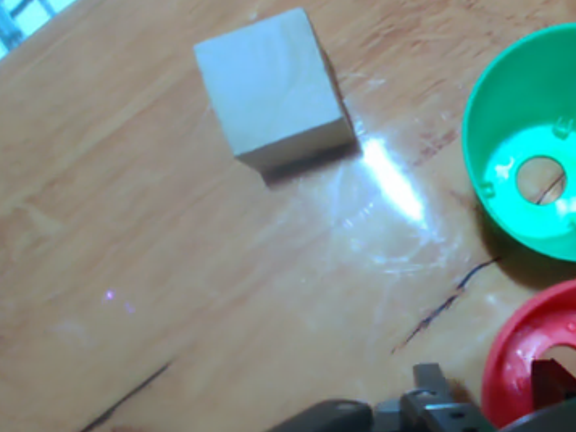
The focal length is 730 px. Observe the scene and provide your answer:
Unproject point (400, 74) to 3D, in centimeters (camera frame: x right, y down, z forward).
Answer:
(5.2, -6.5, 33.0)

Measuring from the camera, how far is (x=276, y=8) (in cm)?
34.5

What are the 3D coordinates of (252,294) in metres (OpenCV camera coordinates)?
(-0.016, 0.035, 0.334)

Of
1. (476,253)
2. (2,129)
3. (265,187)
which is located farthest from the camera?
(2,129)

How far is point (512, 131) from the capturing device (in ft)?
1.03

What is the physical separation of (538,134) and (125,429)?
0.23 meters

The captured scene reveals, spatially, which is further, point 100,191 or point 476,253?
point 100,191

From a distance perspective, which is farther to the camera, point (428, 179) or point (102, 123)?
point (102, 123)

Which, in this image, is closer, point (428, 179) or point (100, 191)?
point (428, 179)

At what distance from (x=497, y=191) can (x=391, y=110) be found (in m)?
0.06

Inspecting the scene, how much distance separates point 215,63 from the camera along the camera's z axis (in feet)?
0.96

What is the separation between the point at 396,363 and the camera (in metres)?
0.32

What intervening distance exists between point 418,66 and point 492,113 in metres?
0.06

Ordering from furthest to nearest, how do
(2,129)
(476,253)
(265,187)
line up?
1. (2,129)
2. (265,187)
3. (476,253)

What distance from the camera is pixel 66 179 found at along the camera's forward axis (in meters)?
0.36

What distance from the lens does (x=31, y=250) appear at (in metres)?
0.36

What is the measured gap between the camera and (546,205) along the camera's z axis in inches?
12.25

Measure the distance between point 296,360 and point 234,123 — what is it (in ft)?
0.36

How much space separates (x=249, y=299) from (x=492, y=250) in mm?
111

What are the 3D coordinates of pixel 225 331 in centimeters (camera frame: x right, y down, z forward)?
(-2.8, 5.2, 33.4)

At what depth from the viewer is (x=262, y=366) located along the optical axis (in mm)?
330

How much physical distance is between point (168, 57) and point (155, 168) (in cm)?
5.3

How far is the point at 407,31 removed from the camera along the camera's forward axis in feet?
1.09
